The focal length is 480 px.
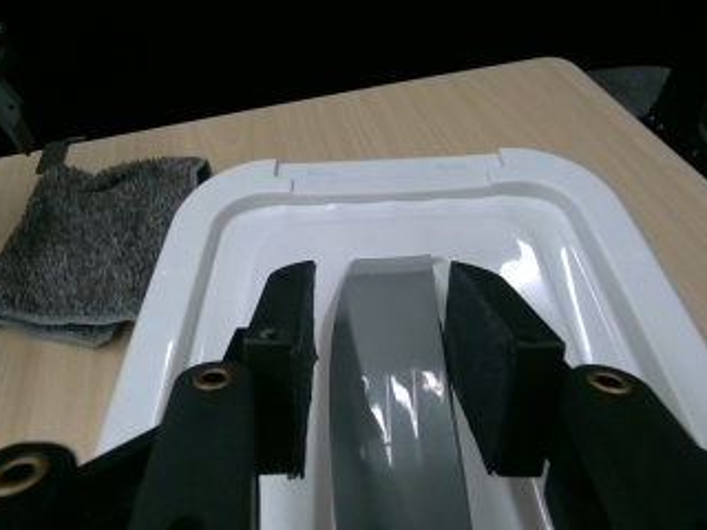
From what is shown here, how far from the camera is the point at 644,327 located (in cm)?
13.1

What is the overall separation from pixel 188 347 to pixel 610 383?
11.3cm

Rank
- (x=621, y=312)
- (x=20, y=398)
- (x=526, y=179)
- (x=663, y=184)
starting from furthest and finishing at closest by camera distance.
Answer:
(x=663, y=184), (x=20, y=398), (x=526, y=179), (x=621, y=312)

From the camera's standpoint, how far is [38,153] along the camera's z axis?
1.410 feet

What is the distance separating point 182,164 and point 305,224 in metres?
0.22

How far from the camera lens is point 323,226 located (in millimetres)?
181

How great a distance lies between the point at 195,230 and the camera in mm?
175

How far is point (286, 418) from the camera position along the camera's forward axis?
0.08 meters

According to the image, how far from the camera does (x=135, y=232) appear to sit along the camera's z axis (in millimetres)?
313

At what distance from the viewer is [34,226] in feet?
1.13

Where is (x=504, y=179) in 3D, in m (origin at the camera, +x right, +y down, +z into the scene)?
(0.058, -0.033, 0.189)

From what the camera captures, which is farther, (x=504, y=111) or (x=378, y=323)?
(x=504, y=111)

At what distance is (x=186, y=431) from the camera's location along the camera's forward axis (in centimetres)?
6.0

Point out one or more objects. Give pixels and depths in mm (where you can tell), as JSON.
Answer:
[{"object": "white lid", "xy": [549, 221], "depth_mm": 183}, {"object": "grey handle", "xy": [387, 365]}]

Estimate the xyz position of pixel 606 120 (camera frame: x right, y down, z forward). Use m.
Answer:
(0.225, -0.129, 0.437)

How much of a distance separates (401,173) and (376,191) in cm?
1.5

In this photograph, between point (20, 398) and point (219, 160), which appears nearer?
point (20, 398)
